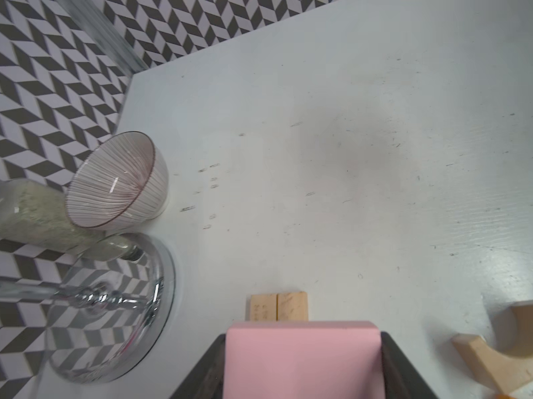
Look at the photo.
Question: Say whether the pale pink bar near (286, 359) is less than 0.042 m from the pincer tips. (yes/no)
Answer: Yes

